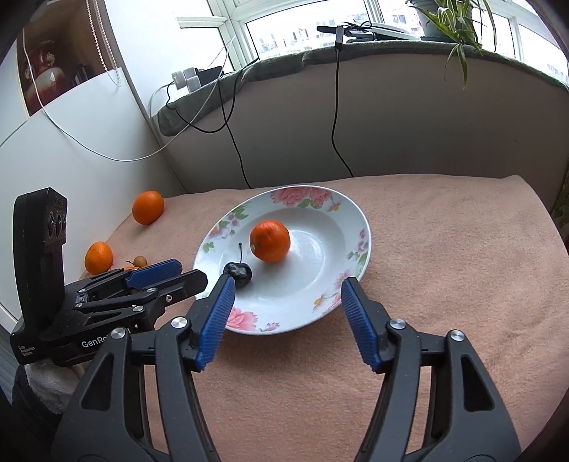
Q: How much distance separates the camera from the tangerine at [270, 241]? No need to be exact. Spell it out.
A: twenty centimetres
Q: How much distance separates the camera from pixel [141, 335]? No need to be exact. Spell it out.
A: seven centimetres
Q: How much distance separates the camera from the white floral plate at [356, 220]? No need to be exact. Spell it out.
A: twenty centimetres
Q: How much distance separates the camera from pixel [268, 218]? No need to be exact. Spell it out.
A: twenty-six centimetres
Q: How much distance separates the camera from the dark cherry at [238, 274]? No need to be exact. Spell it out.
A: twenty centimetres
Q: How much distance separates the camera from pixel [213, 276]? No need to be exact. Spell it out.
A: twenty-one centimetres
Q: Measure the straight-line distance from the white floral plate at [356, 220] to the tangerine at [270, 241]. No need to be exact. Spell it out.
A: eight centimetres
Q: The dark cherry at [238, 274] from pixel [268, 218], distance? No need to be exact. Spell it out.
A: nine centimetres
